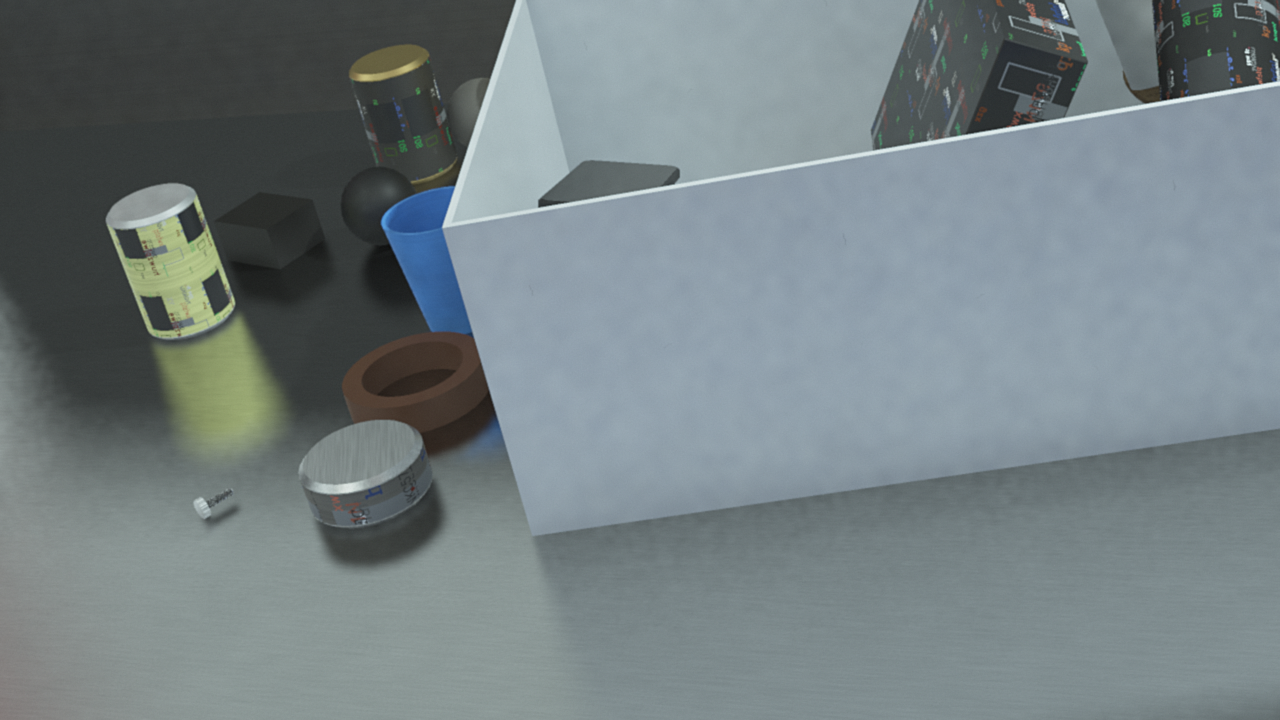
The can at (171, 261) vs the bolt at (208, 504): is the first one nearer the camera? No
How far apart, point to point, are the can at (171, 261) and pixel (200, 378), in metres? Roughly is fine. 0.1
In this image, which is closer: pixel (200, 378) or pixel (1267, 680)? pixel (1267, 680)
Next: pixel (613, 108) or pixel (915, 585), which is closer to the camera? pixel (915, 585)
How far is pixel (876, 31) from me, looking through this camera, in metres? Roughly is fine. 1.4
